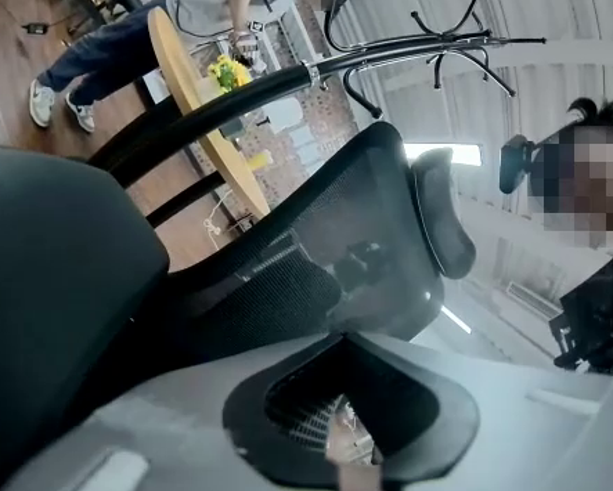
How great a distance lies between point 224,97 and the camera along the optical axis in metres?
0.285

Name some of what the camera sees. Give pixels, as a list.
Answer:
- table (179,65)

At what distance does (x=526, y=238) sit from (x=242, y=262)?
247.2cm

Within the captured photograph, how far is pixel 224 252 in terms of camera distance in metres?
0.253

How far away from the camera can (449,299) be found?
3.006 metres

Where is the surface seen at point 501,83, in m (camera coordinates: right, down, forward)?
(0.474, -0.402, 0.291)

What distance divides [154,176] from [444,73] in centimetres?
256.9

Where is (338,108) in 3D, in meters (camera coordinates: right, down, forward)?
(0.384, -1.841, 2.437)

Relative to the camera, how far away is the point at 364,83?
6.887 ft

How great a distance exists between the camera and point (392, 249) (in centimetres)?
38.4

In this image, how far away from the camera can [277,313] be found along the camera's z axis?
0.309 m

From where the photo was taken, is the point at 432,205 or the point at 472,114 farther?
the point at 472,114

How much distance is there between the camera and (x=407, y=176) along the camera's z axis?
0.357 metres

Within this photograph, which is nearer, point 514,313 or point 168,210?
point 168,210

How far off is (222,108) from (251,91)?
0.175ft

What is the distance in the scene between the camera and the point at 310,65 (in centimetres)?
28.0

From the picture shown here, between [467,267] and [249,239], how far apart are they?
1.646 feet

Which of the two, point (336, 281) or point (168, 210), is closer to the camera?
point (336, 281)
